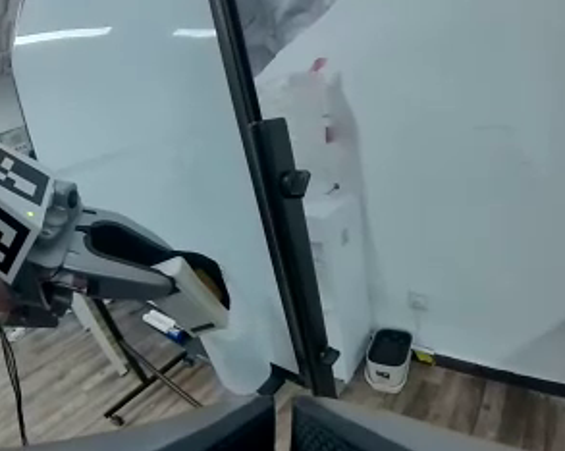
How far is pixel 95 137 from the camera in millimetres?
493

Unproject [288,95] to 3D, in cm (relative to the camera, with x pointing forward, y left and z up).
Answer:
(101.9, -2.1, 47.1)

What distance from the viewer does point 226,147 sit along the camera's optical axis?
287mm

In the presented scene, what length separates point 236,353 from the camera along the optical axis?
336 millimetres

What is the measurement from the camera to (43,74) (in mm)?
593

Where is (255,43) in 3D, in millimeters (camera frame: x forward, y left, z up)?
(256, 25, 173)

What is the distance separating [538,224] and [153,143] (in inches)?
44.30

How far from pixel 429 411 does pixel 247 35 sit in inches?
54.97

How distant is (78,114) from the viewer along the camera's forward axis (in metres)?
0.51

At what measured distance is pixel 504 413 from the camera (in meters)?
0.89

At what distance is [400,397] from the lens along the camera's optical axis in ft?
3.63

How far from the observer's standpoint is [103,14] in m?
0.33

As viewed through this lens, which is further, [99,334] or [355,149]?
[99,334]

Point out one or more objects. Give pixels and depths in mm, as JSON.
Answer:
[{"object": "eraser", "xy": [193, 288], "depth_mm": 287}]

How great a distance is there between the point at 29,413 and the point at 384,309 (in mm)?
2291

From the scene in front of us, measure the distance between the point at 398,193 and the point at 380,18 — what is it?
2.083 ft

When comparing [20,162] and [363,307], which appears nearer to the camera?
[20,162]
